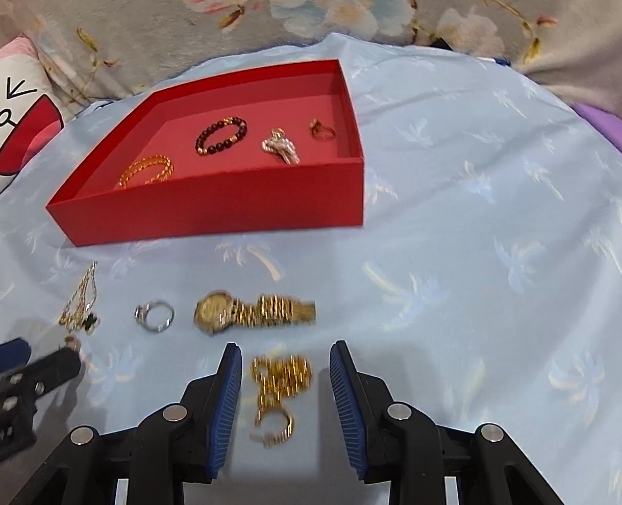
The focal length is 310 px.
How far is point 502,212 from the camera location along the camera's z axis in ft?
0.65

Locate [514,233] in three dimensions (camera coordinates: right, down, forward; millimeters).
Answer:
(140, -15, 185)

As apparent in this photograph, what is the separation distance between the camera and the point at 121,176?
0.939 ft

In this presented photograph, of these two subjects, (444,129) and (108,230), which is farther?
(444,129)

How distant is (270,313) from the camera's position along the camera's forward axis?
0.506 feet

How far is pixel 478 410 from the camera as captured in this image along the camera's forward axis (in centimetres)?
11.4

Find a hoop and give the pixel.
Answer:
(281,392)

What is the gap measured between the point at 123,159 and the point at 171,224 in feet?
0.53

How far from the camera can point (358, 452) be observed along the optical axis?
67mm

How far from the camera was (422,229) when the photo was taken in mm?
193

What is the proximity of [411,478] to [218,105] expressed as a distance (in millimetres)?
414

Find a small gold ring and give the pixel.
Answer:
(322, 129)

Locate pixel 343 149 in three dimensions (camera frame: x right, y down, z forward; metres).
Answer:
(0.029, -0.090, 0.264)

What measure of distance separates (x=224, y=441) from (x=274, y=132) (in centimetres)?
25.6

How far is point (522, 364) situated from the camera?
12.5cm

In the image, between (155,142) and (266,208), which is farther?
(155,142)

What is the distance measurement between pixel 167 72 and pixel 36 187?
324mm

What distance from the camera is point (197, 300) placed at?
171mm

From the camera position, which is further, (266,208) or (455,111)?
(455,111)
